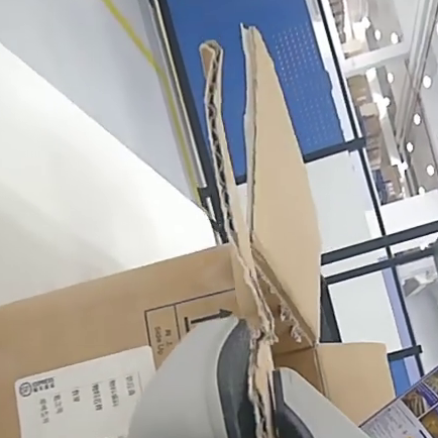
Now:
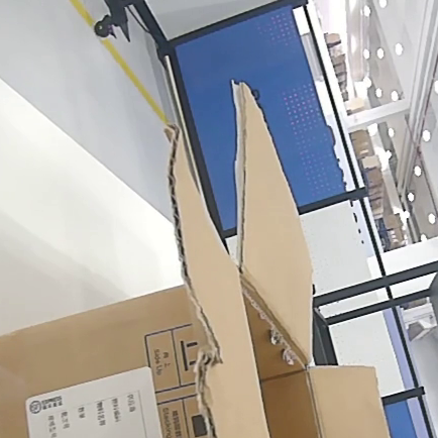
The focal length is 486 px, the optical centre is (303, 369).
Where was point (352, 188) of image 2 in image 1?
[350, 137]
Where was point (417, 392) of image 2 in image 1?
[414, 350]
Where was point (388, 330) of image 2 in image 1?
[386, 288]
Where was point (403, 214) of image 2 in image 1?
[401, 165]
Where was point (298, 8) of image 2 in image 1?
out of view
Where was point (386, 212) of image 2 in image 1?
[383, 163]
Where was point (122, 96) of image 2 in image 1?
[107, 37]
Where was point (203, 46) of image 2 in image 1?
out of view
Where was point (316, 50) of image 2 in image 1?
out of view
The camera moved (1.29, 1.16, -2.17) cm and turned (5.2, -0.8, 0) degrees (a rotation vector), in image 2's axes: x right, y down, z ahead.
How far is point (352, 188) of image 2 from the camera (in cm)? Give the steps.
Match in image 1: (350, 137)
Lens distortion: small
With the camera's turn undone = (350, 137) rotated by (-5.2, 0.8, 0) degrees = (355, 189)
Shift in x = 355 - 352 = 3 px, too small to triangulate
Depth ≈ 324.9 cm
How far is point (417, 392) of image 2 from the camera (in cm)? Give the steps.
Match in image 1: (414, 350)
Lens distortion: small
With the camera's turn undone = (414, 350) rotated by (-5.2, 0.8, 0) degrees = (421, 394)
Shift in x = 421 - 417 = 4 px, too small to triangulate
Depth ≈ 308.5 cm
